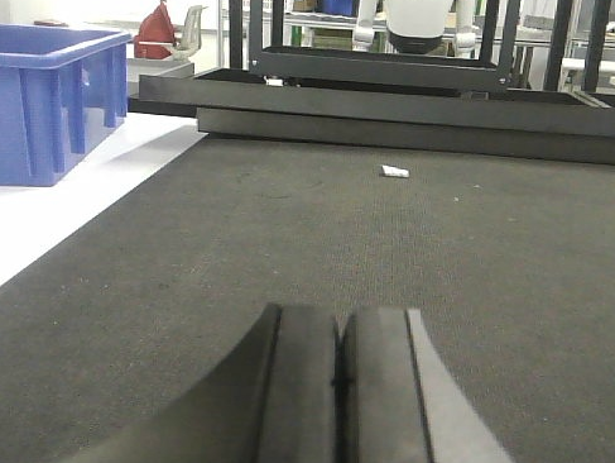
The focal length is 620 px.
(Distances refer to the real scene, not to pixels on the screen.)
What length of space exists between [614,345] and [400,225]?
246mm

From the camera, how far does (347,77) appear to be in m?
1.580

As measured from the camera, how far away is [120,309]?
17.51 inches

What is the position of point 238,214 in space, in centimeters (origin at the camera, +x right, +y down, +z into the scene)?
(-7.1, -1.8, 63.9)

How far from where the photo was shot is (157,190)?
710 millimetres

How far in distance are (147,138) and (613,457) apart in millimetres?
921

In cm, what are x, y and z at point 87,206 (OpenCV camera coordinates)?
(-26.1, -3.0, 75.4)

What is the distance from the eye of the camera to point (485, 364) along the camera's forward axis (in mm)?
391

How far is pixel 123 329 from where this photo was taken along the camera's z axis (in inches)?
16.46

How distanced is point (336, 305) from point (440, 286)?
0.301ft

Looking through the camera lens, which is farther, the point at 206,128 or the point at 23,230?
the point at 206,128

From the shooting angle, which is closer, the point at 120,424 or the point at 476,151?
the point at 120,424

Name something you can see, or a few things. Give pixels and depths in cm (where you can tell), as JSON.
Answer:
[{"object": "black rack", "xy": [380, 61]}, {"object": "blue crate", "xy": [14, 98], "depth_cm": 75.1}, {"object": "small white scrap", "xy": [393, 171], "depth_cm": 78.8}]

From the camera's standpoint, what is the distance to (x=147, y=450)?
0.074 meters

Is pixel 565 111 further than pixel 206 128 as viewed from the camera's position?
No

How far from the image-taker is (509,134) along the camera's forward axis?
2.952 feet

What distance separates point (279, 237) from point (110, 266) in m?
0.152

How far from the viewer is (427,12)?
2.528 m
